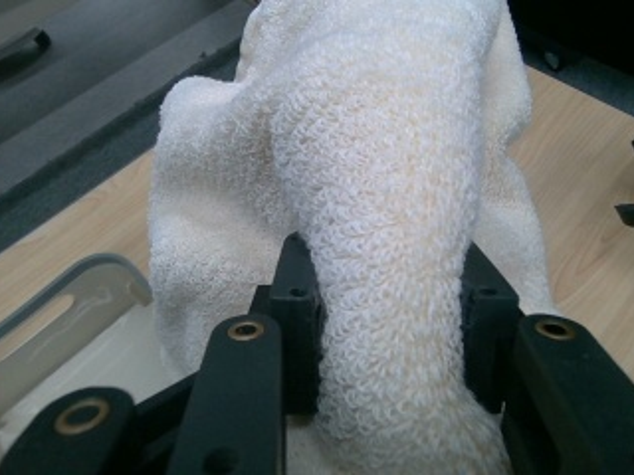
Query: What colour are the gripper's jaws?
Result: Black
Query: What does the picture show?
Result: A black gripper holds a cream terry cloth above a light wooden surface, with a pale plastic container at the left.
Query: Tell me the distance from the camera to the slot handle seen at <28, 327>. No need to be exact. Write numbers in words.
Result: three hundred sixty-three millimetres
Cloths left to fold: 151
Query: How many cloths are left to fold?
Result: 151 cloths
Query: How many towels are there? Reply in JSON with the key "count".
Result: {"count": 1}
